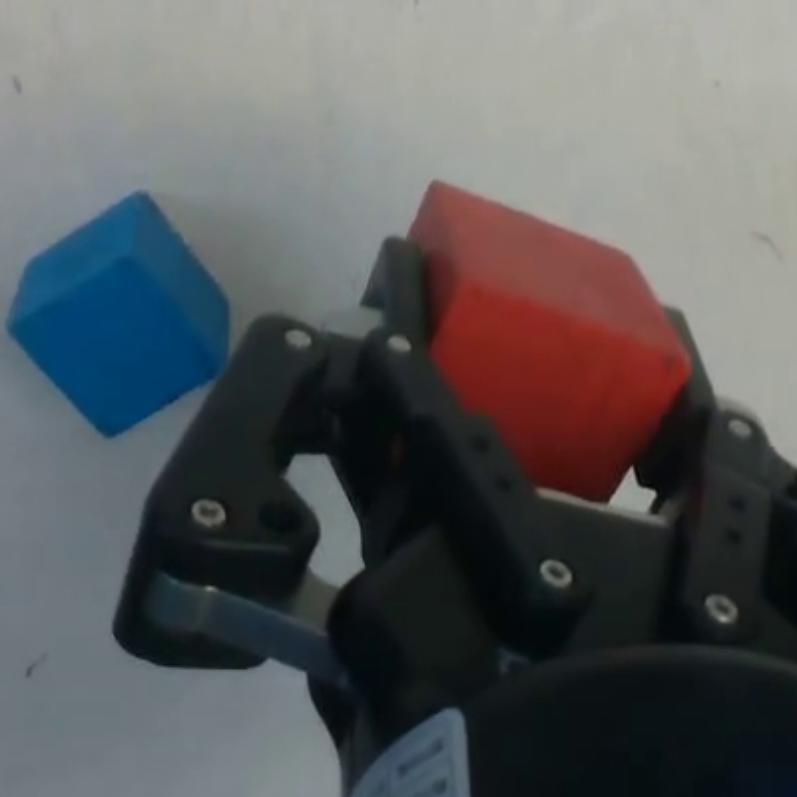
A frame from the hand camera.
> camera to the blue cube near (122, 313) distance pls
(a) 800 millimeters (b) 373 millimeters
b
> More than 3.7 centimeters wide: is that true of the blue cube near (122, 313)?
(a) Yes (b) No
a
